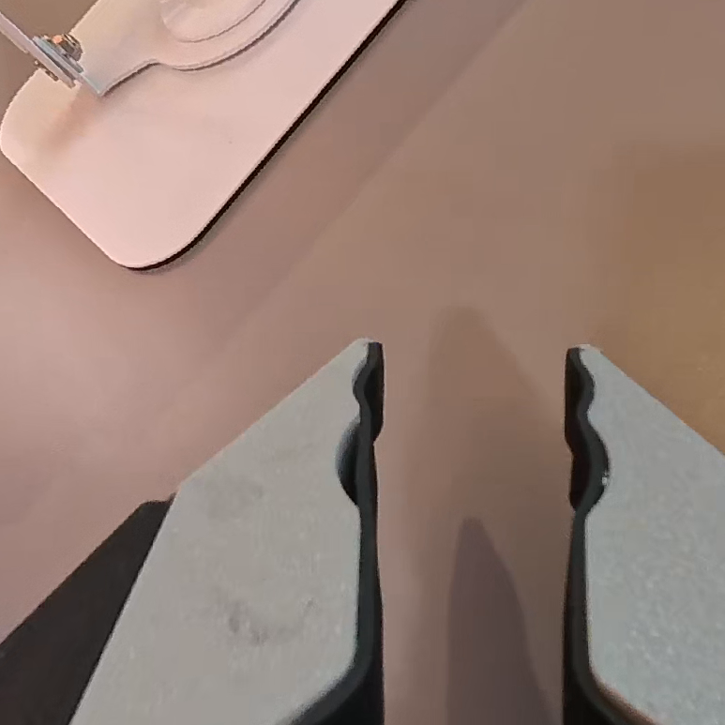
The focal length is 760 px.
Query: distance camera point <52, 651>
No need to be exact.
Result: 8 cm
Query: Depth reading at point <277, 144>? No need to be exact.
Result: 28 cm
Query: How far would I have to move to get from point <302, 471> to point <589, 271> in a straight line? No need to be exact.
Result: 13 cm
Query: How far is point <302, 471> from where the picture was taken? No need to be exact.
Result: 10 cm
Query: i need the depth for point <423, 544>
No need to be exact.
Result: 19 cm
